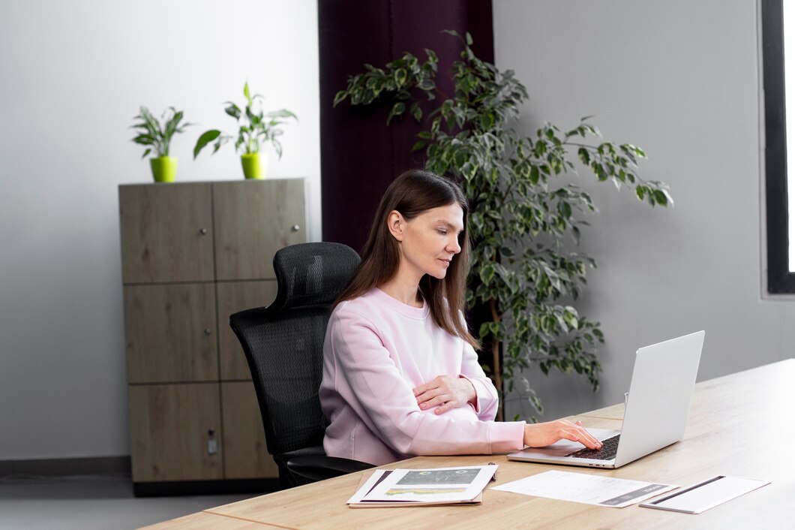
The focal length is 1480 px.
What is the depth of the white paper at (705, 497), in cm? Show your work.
Opposite edges: (639, 506), (770, 481)
True size ≈ 25.2 cm
Size in the image = √((770 − 639)² + (506 − 481)²) = 133 px
Distance from the camera = focal length × true size / size in the image = 1480 × 25.2 / 133 = 280.4 cm
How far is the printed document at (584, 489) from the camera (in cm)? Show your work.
Opposite edges: (491, 489), (676, 486)
True size ≈ 36.4 cm
Size in the image = √((676 − 491)² + (489 − 486)²) = 185 px
Distance from the camera = focal length × true size / size in the image = 1480 × 36.4 / 185 = 291.2 cm
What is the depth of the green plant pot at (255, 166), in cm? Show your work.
Opposite edges: (254, 152), (254, 179)
True size ≈ 12.0 cm
Size in the image = 179 − 152 = 27 px
Distance from the camera = focal length × true size / size in the image = 1480 × 12.0 / 27 = 657.8 cm
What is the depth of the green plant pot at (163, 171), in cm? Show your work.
Opposite edges: (150, 167), (177, 167)
True size ≈ 11.9 cm
Size in the image = 177 − 150 = 27 px
Distance from the camera = focal length × true size / size in the image = 1480 × 11.9 / 27 = 652.3 cm
